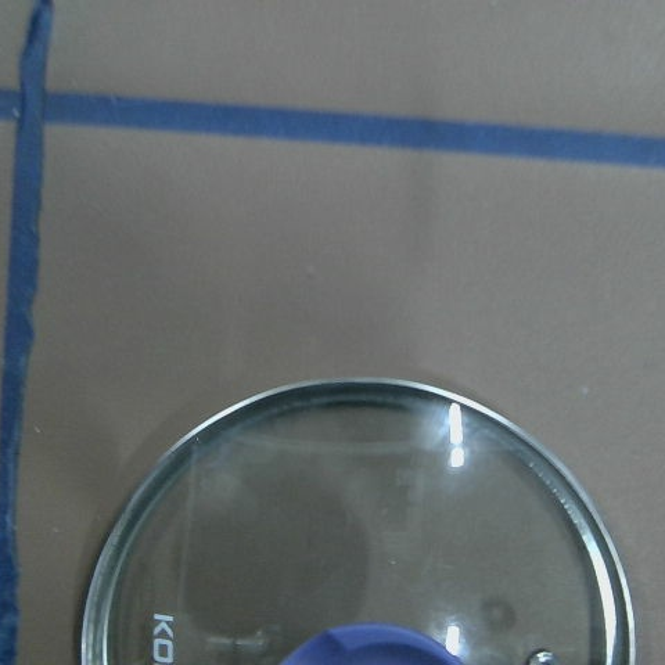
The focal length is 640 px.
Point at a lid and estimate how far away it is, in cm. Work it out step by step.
Location: (359, 511)
Edge pixels: (115, 522), (601, 522)
Size in pixels = 601 - 115 = 486 px
Real size ≈ 15.6 cm
Depth = focal length · real size / size in pixels = 640 · 15.6 / 486 = 20.5 cm
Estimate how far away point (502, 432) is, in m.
0.209
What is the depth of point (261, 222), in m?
0.207
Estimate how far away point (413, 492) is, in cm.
21.0
